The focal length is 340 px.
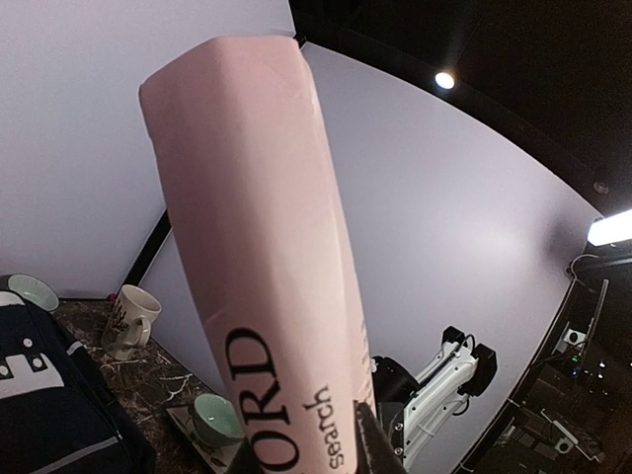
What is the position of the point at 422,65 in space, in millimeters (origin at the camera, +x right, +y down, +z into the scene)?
(888, -1335, 2291)

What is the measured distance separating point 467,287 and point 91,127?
0.874 metres

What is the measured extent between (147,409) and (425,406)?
46.7 centimetres

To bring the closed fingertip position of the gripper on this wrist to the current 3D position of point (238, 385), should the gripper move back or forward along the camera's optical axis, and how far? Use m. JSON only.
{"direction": "back", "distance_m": 0.036}

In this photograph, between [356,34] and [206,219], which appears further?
[356,34]

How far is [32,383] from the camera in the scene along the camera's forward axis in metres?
0.307

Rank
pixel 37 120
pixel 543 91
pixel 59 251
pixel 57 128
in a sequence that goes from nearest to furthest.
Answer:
pixel 37 120
pixel 57 128
pixel 59 251
pixel 543 91

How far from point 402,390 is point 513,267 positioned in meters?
0.554

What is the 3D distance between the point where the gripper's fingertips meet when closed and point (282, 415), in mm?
44

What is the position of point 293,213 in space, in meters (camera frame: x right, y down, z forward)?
(-0.002, -0.004, 0.058)

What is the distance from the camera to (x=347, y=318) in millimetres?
64

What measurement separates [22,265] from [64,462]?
44.2 centimetres

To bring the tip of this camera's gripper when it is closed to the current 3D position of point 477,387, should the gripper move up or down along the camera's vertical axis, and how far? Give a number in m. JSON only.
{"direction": "down", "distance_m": 0.190}

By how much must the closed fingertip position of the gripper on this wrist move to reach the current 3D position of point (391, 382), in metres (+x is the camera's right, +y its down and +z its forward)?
(0.091, 0.107, 0.255)

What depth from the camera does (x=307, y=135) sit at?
6.2cm

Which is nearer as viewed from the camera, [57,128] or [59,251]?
[57,128]

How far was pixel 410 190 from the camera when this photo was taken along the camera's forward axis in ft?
2.610

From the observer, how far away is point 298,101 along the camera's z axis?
62 millimetres

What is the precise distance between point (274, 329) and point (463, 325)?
30.96 inches

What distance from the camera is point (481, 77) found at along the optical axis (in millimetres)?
2112

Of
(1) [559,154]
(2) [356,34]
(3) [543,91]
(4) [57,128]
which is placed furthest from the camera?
(2) [356,34]

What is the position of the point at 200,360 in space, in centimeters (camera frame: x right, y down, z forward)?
(-28.0, 32.3, 82.3)

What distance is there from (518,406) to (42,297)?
1.079 m

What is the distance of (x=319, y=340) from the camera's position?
2.29 inches

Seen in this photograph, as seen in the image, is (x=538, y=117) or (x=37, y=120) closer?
(x=37, y=120)

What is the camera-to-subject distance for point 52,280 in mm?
604

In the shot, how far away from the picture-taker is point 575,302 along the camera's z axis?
2.175 ft
